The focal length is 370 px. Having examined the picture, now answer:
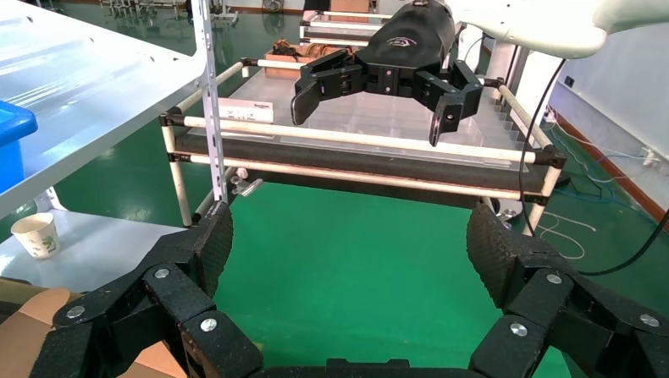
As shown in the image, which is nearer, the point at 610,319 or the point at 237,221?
the point at 610,319

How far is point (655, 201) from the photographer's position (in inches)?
83.58

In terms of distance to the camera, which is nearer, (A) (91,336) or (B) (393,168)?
(A) (91,336)

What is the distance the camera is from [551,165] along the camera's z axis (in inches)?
36.42

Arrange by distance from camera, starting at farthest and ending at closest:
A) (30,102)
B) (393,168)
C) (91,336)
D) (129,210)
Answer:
(129,210) > (393,168) > (30,102) > (91,336)

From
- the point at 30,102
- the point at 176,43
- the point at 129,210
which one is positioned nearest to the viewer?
the point at 30,102

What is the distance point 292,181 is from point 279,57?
2.599 feet

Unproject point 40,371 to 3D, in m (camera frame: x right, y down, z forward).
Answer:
(-0.060, 0.037, 0.074)

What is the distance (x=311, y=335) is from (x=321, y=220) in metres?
0.278

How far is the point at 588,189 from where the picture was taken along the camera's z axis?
2369 mm

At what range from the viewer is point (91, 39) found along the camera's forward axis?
64.1 cm

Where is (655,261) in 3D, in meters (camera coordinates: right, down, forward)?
(1.619, 0.368, 1.844)

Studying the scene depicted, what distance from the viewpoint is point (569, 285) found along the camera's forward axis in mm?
102

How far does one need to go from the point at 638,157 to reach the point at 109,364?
2.925 metres

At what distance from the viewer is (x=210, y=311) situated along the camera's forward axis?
0.090 m

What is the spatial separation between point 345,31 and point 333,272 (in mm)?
2068

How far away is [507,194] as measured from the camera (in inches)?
36.90

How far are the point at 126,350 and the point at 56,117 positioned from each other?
1.616 ft

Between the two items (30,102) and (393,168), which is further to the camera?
(393,168)

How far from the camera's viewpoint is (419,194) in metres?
0.994

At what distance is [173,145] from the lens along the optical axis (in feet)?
3.597

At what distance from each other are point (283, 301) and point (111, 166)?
7.528 feet

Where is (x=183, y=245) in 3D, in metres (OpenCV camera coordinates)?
(-0.050, 0.019, 0.122)
